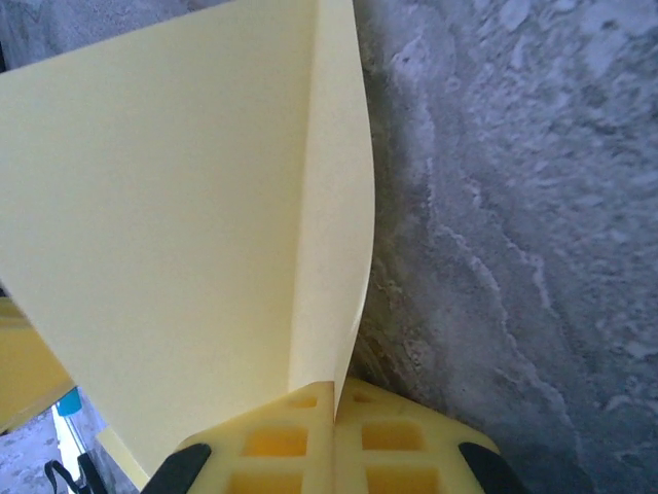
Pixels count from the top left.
deeper object, the point at (120, 404) vs the point at (270, 42) - the point at (120, 404)
the paper at (184, 225) camera depth - 4 inches
the point at (50, 220) depth (from camera) - 4 inches
greater camera distance (the point at (97, 249), the point at (463, 350)) - the point at (97, 249)
distance from camera to the point at (203, 200) - 4 inches
